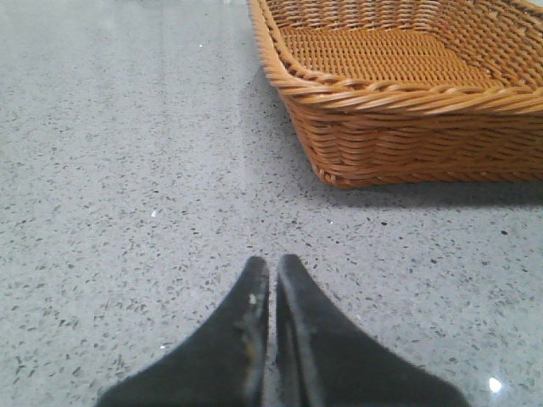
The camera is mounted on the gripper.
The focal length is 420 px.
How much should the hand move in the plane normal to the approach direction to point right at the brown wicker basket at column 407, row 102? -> right by 5.6 cm, up by 4.4 cm
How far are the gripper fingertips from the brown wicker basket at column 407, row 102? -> ~10.3 cm
